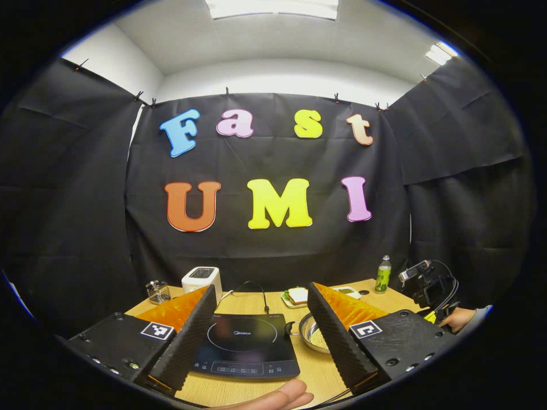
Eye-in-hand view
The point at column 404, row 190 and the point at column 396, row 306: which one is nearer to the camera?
the point at column 396, row 306

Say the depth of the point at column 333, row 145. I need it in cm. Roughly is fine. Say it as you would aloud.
one hundred five centimetres

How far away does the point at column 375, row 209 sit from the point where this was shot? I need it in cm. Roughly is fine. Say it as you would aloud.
ninety-nine centimetres

